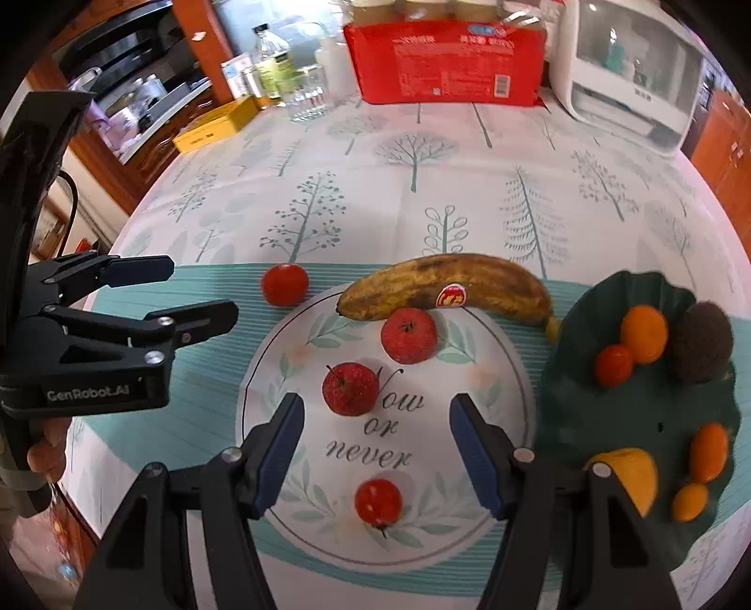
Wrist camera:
Distance of the red fruit seen at 408,333 relative to the white plate seen at 402,441? A rough figure will do. Answer in a sentence. The vector from the white plate seen at 402,441 to the red fruit seen at 408,333 has a length of 7 centimeters.
I'm curious how wide the red fruit seen at 408,333 is. A rough figure will do. Answer in a sentence. The red fruit seen at 408,333 is approximately 3 centimeters in width.
